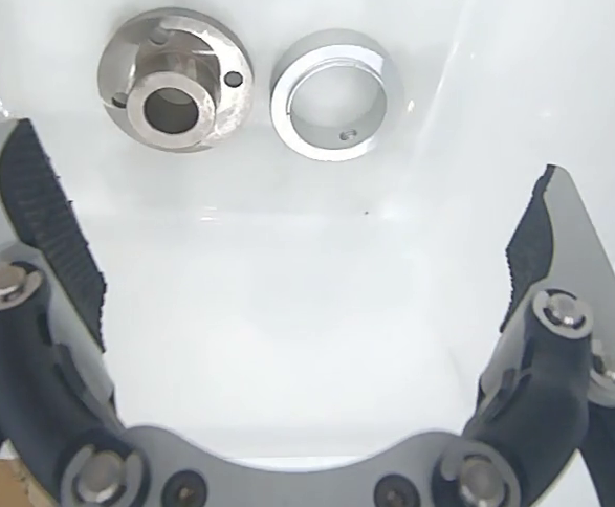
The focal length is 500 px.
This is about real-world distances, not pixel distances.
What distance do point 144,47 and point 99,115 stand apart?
4.0 cm

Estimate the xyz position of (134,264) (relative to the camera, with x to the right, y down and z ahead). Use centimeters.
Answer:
(-8.1, 0.5, 23.9)

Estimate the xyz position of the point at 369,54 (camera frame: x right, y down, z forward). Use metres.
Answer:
(0.022, -0.068, 0.165)

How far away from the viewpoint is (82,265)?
0.338ft

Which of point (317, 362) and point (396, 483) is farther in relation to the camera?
point (317, 362)

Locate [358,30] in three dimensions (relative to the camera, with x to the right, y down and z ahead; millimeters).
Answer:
(19, -79, 170)

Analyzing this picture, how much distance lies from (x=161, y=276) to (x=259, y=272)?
0.047 meters

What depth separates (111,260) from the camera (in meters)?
0.235

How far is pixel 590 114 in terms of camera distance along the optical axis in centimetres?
17.4

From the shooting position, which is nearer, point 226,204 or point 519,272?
point 519,272

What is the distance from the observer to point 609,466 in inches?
3.25

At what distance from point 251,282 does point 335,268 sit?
0.042 meters

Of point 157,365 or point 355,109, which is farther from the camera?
point 157,365

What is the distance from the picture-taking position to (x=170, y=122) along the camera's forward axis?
6.57 inches

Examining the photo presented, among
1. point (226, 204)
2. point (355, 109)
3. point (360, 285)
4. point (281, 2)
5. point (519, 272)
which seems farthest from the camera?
point (360, 285)

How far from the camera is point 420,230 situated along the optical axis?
0.811 ft

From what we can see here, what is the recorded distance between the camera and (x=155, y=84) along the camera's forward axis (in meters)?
0.152

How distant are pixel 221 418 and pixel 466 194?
14.4 centimetres

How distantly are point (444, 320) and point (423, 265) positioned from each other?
2.9cm

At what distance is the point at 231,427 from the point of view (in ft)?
0.710

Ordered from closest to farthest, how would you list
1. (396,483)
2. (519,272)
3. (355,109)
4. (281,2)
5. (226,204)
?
(396,483)
(519,272)
(281,2)
(355,109)
(226,204)

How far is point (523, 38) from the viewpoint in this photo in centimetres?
17.9

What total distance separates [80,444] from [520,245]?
91 millimetres
